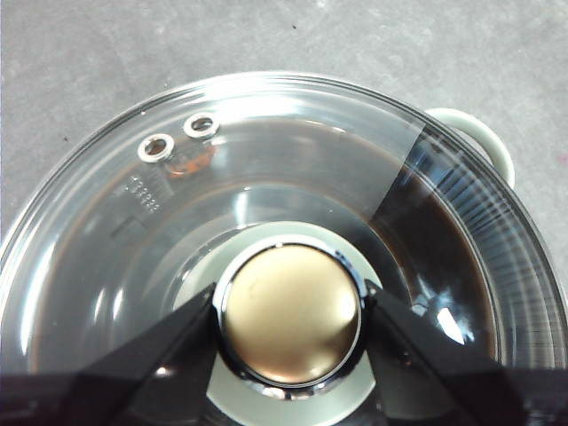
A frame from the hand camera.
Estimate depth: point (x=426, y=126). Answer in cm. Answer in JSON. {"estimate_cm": 17.5}
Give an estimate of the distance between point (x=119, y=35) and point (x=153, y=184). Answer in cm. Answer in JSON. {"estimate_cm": 27.5}
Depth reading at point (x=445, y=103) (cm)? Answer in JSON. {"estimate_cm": 37.5}
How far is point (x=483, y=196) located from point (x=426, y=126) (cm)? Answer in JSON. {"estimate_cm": 3.8}
